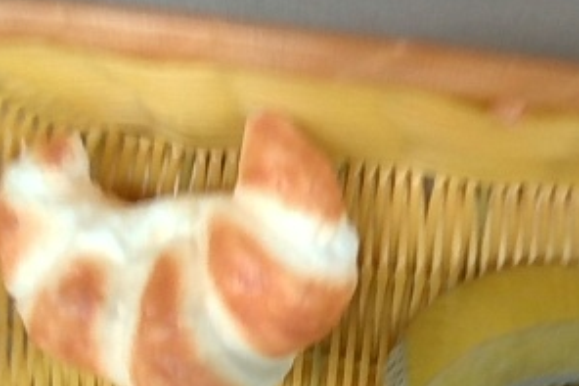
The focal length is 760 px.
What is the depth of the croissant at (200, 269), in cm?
20.8
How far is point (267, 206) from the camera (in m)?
0.196
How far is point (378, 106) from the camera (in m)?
0.185
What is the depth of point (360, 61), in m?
0.169
